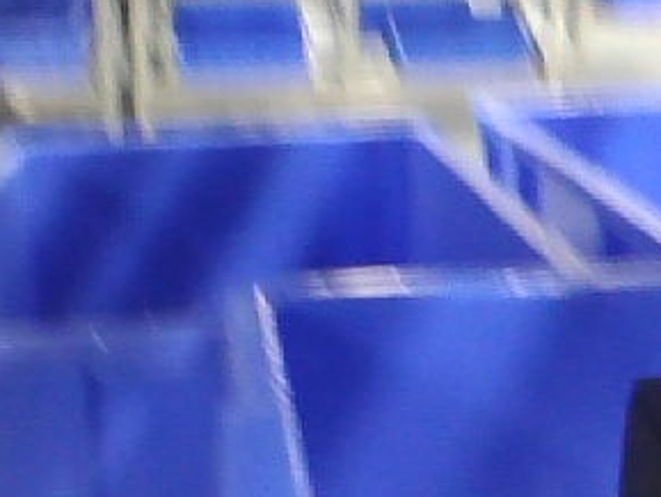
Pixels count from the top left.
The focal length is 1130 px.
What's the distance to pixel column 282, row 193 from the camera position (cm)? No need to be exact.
It's 88 centimeters away.
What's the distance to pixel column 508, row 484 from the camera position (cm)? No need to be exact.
It's 49 centimeters away.
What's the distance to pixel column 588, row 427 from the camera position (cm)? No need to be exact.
It's 49 centimeters away.
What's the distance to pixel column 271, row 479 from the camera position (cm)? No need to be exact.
It's 31 centimeters away.
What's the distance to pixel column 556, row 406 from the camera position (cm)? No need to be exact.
It's 48 centimeters away.
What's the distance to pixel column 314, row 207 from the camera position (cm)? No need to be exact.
It's 88 centimeters away.
